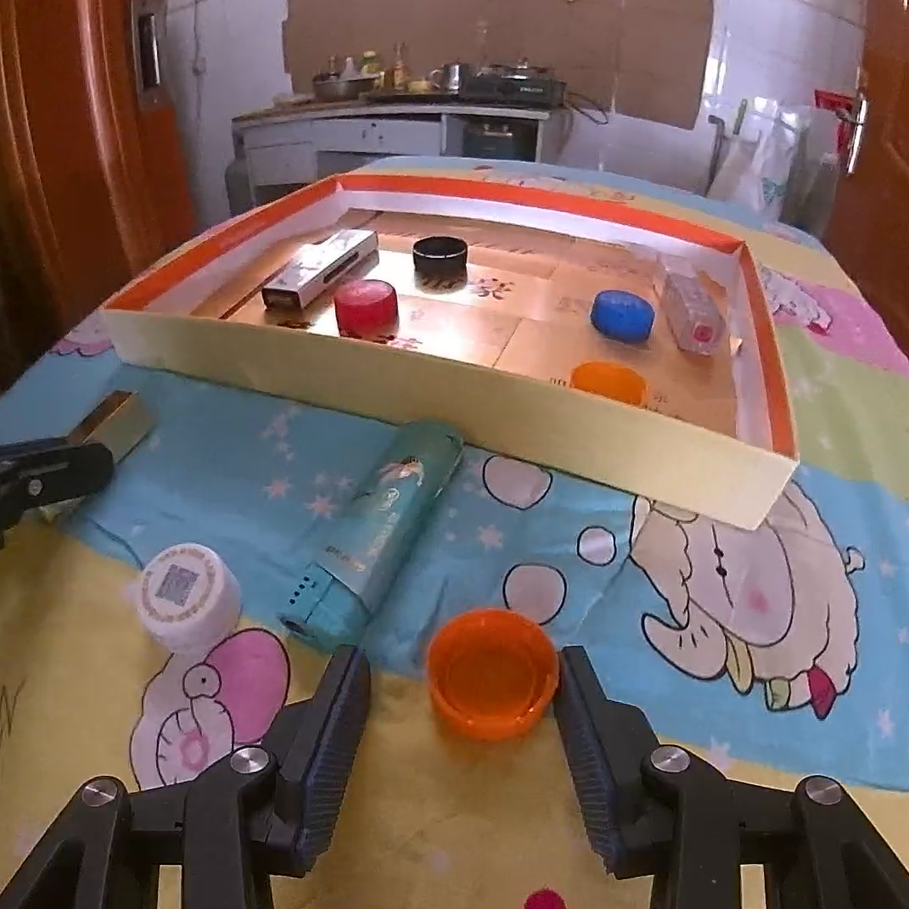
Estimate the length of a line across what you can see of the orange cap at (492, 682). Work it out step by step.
Real size: about 3.0 cm
Opposite edges: (492, 609), (492, 740)
Size in pixels = 740 - 609 = 131 px
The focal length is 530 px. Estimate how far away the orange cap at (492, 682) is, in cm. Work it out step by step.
Depth = focal length * real size / size in pixels = 530 * 3.0 / 131 = 12.1 cm
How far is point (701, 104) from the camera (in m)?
1.379
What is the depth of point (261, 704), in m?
0.118
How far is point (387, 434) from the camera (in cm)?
17.9
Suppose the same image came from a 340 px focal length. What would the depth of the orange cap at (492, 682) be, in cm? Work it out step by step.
Depth = focal length * real size / size in pixels = 340 * 3.0 / 131 = 7.8 cm
